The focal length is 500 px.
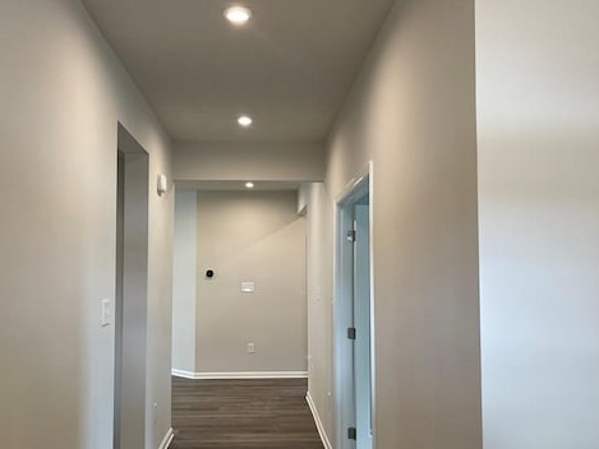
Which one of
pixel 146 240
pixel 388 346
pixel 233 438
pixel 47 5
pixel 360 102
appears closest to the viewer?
pixel 47 5

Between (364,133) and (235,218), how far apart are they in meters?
4.35

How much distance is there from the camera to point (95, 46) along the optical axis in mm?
2250

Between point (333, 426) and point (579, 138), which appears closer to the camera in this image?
point (579, 138)

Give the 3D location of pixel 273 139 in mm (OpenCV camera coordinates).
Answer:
(-229, -745, 4448)

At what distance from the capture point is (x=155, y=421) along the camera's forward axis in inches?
146

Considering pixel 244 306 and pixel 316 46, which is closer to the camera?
pixel 316 46

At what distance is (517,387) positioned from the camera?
127 centimetres

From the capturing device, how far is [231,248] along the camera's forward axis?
6897 millimetres

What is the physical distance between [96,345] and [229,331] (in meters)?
4.66

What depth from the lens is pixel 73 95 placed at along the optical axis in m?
1.97

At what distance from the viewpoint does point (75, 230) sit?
6.55ft

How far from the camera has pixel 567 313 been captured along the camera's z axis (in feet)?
4.25

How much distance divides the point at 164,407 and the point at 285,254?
3161 mm

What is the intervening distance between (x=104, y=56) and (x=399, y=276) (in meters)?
1.71

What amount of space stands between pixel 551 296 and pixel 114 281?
2.06m

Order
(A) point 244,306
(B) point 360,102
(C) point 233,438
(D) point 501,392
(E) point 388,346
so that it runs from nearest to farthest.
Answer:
(D) point 501,392 → (E) point 388,346 → (B) point 360,102 → (C) point 233,438 → (A) point 244,306

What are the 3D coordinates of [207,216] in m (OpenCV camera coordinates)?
(-1.27, -0.11, 6.90)

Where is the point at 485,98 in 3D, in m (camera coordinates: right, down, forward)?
(0.47, -0.32, 1.31)

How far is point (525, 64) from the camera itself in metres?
1.32

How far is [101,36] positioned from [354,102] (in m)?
1.46

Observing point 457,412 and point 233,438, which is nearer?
point 457,412

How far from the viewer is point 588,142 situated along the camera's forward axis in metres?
1.33
